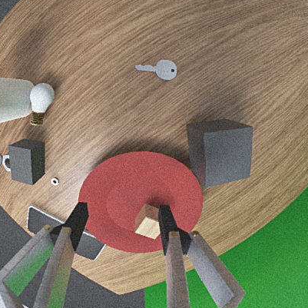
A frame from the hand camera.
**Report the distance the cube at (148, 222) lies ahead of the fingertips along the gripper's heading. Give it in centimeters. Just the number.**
4

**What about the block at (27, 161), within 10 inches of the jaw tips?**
yes

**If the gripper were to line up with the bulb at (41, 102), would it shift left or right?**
left

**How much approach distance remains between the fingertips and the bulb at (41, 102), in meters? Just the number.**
0.05

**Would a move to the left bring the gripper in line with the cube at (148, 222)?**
no

